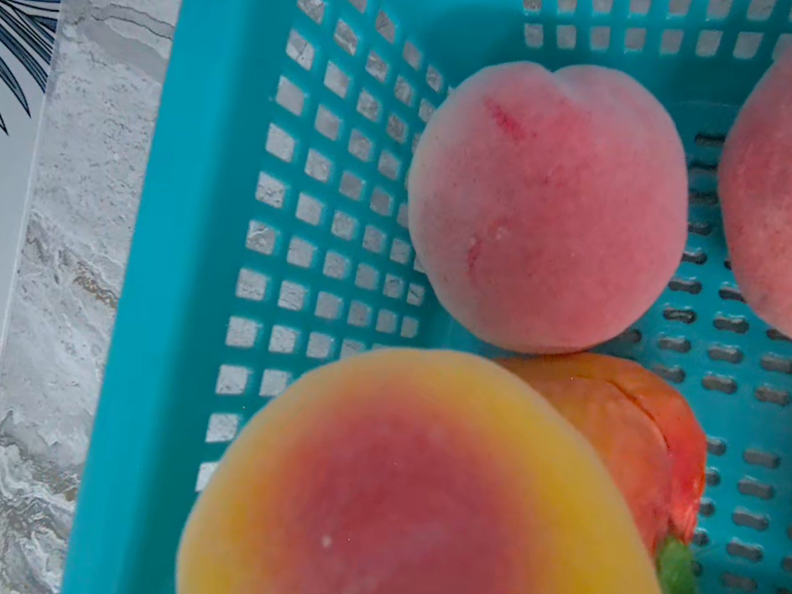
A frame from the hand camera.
(1) Scanning the photo from its left edge to its right, does the centre come before or after the pink-red peach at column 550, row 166?
Options: before | after
Solution: before
(2) If a marble started at the pink-red peach and rolled straight toward the left edge of the photo, would it cross the photo's centre line?
Options: no | yes
Solution: yes
